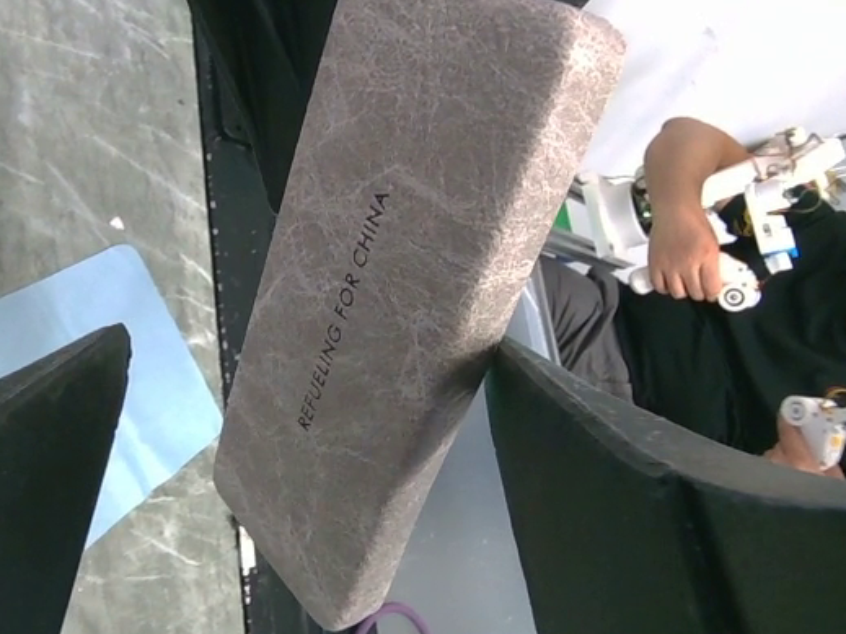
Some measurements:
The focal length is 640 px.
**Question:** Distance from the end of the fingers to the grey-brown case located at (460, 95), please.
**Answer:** ~0.066 meters

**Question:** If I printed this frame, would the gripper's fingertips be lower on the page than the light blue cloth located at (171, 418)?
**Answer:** no

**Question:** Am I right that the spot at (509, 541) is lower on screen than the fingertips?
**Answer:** yes

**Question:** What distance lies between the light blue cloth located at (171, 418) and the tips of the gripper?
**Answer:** ~0.275 meters

